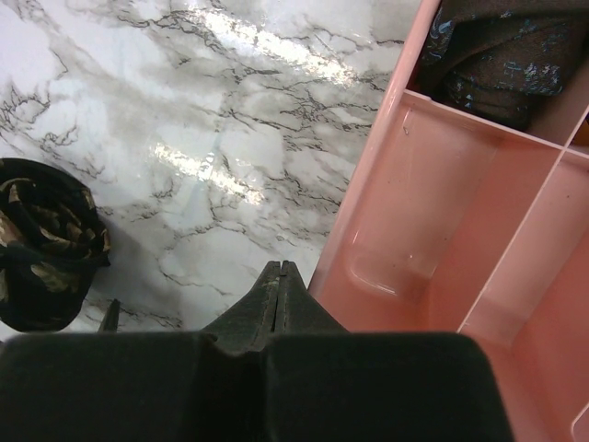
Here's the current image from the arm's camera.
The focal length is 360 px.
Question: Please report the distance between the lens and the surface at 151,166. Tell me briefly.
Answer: 237 mm or so.

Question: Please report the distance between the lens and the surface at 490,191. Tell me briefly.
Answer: 177 mm or so.

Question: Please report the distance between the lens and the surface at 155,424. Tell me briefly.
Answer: 29 mm or so.

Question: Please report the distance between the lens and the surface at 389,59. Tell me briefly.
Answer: 188 mm or so.

